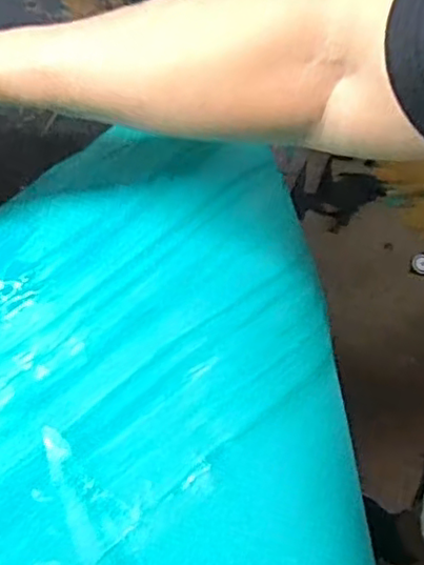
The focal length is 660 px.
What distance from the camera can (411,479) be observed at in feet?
3.815

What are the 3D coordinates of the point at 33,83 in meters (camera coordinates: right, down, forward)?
(-0.104, -0.112, 0.379)

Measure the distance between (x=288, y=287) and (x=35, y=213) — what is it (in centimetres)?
20.3

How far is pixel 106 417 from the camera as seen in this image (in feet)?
1.465

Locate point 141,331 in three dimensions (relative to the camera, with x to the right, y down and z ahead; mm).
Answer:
(-52, 38, 470)

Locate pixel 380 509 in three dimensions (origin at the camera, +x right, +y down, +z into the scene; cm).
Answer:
(27.5, 38.1, 108.7)

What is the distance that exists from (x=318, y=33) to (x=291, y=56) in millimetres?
15

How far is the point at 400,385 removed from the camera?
4.013ft

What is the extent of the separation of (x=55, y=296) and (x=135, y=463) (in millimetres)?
136

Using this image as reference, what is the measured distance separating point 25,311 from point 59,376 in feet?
0.179

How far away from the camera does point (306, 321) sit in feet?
1.677

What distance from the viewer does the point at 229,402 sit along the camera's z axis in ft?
1.485

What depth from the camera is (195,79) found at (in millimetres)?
355

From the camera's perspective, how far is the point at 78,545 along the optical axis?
1.348 ft

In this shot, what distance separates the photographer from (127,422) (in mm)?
447

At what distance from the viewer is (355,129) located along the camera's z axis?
0.338 metres
